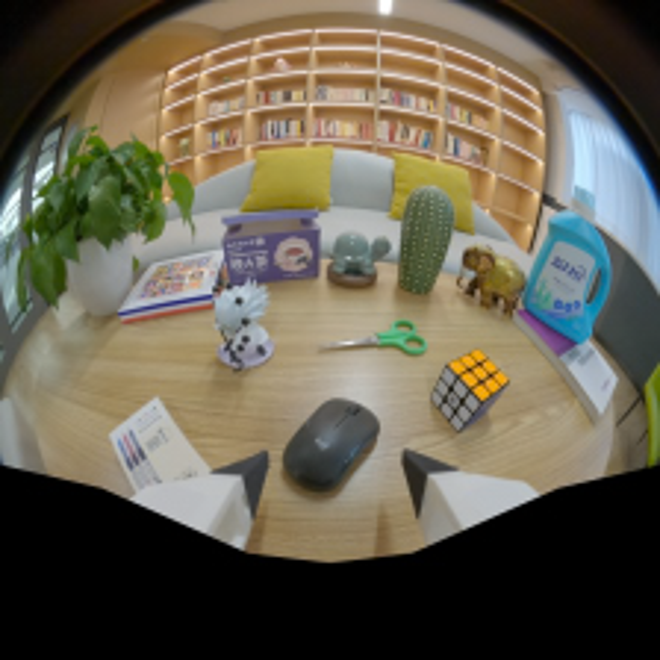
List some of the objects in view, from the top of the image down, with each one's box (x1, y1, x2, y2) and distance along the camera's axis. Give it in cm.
- yellow pillow: [242, 144, 333, 212], 101.0 cm
- yellow pillow: [389, 153, 474, 236], 95.4 cm
- green cactus: [398, 186, 454, 295], 32.7 cm
- purple box: [221, 209, 321, 286], 39.0 cm
- golden elephant figurine: [457, 245, 527, 315], 35.9 cm
- book: [118, 250, 224, 324], 38.5 cm
- green scissors: [321, 318, 427, 357], 32.6 cm
- rubik's cube: [430, 351, 510, 430], 20.1 cm
- black computer mouse: [283, 398, 380, 492], 19.1 cm
- book: [109, 398, 209, 492], 16.5 cm

